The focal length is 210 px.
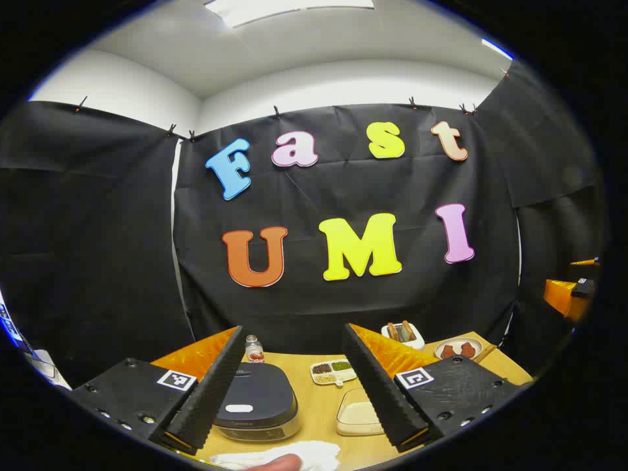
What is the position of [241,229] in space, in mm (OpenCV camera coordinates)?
(-340, -33, 933)

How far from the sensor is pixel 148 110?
37.11 inches

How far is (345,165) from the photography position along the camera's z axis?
2.958ft

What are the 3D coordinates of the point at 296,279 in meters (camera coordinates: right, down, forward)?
(-0.071, 0.208, 0.856)

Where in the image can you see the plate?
[458, 349]

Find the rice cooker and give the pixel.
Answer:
[256,399]

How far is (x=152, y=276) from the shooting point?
0.76 m

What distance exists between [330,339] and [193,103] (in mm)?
2399

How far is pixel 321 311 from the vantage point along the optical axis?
2.642 ft

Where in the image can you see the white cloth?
(300, 454)

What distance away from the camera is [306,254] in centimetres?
87.3

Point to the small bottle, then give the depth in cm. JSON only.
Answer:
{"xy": [254, 349], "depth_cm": 56.2}

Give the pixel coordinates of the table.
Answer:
[319, 409]

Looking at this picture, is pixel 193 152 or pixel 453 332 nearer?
pixel 453 332

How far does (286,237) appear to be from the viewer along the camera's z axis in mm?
905

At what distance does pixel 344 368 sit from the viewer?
1.819ft

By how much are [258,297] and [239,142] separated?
92.1 centimetres

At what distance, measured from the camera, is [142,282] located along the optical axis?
2.307ft

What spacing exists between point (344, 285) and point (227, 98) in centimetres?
198.4

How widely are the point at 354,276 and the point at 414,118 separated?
956 mm

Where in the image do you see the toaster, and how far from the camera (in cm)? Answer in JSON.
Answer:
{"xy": [403, 334], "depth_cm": 54.3}

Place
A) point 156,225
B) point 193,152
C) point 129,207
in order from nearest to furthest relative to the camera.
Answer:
point 129,207 < point 156,225 < point 193,152
